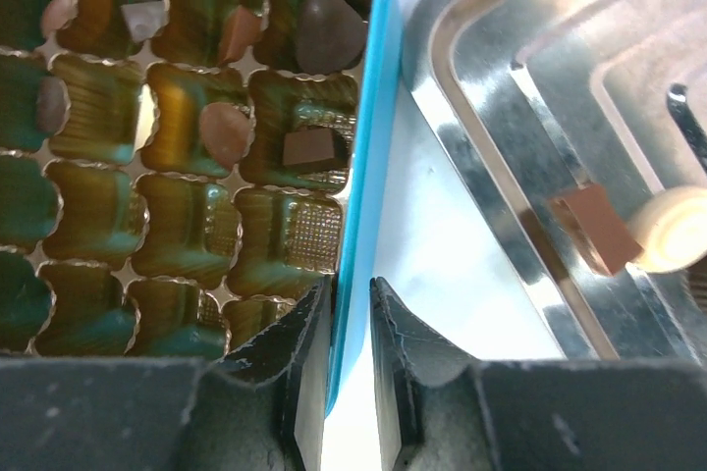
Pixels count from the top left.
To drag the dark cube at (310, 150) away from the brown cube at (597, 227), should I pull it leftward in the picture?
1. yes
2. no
1

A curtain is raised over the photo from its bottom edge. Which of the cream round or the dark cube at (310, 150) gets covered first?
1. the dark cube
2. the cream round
2

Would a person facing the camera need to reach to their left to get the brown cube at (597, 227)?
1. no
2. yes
2

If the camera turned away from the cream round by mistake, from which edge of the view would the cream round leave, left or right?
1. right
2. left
1

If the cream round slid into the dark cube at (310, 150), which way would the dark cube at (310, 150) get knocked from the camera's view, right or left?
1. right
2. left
2

